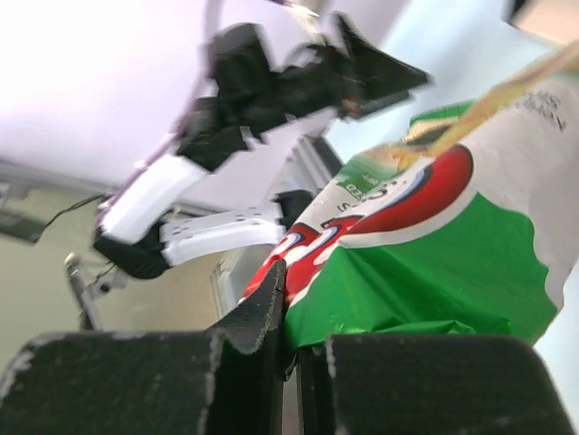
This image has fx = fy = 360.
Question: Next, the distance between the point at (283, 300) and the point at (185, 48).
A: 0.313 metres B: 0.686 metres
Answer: B

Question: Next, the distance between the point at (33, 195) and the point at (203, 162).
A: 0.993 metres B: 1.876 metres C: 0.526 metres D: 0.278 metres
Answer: C

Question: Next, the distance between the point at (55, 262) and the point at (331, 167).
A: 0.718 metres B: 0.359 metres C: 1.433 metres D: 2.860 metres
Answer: A

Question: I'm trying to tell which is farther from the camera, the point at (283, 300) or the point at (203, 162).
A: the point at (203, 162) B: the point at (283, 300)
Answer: A

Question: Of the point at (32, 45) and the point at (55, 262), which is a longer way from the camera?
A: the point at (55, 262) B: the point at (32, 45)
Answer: A

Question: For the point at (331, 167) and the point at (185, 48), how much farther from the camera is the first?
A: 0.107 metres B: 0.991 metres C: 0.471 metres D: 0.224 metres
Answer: A

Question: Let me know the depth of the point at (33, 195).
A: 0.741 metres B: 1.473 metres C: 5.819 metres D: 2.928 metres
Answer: A

